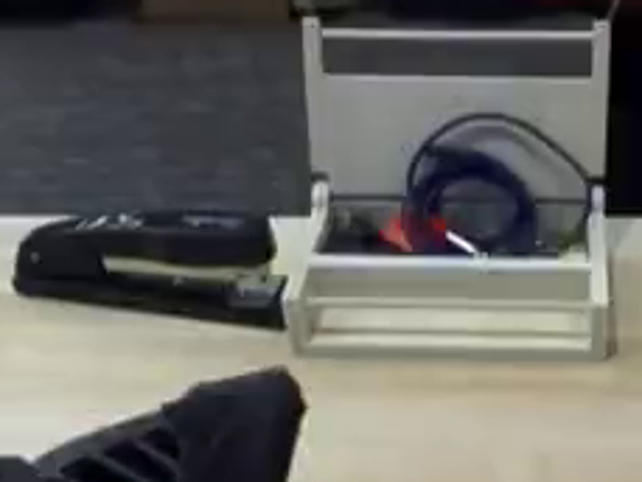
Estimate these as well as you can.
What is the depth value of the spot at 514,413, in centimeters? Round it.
54 centimeters.
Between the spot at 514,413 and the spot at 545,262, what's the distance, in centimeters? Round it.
9 centimeters.
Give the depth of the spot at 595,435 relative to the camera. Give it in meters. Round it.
0.52 meters.
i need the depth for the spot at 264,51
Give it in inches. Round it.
126 inches.
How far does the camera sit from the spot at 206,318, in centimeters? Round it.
65 centimeters.
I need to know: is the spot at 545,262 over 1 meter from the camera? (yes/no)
No.
